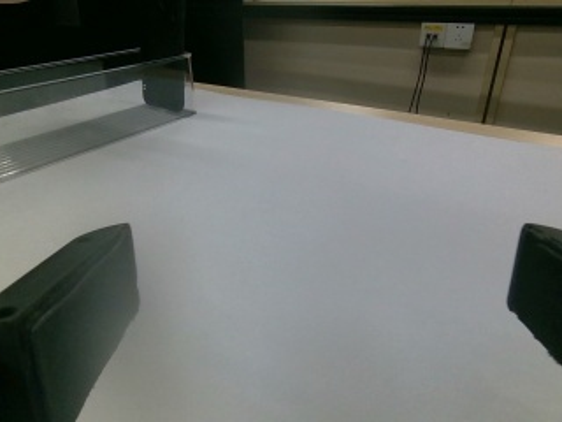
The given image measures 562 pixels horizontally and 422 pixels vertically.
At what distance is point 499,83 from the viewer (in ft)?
4.349

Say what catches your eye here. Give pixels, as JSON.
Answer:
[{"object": "clear tray", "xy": [48, 123]}]

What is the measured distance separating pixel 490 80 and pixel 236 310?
4.778ft

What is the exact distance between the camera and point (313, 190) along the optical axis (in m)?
0.304

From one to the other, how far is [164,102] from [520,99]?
4.409 feet

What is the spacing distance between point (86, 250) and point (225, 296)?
13.8 cm

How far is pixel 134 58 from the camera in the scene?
18.91 inches

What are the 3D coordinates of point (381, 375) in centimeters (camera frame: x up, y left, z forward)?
(-7.0, -4.3, 16.2)

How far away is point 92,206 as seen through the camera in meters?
0.295

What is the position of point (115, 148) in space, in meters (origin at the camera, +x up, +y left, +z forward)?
(0.065, 0.172, 0.398)

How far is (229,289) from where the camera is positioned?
21.1 cm

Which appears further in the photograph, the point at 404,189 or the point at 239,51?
the point at 239,51

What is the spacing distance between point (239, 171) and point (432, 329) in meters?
0.215

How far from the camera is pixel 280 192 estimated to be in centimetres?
30.4

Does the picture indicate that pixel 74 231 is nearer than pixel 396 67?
Yes

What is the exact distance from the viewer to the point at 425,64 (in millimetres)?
1403

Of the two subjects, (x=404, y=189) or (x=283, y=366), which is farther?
(x=404, y=189)

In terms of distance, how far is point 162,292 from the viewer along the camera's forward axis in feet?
0.691
